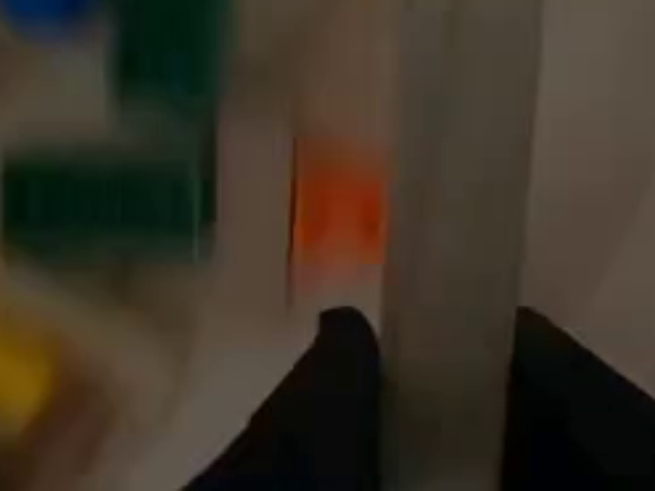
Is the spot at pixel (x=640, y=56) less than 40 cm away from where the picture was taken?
yes
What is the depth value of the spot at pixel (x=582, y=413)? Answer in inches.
~2.9 in
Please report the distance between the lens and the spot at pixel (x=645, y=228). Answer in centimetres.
~29.8 cm
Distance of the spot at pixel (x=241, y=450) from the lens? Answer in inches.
~2.7 in
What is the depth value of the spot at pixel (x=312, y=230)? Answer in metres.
~0.280 m
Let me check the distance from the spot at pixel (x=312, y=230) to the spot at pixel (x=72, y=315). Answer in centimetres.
~8.6 cm
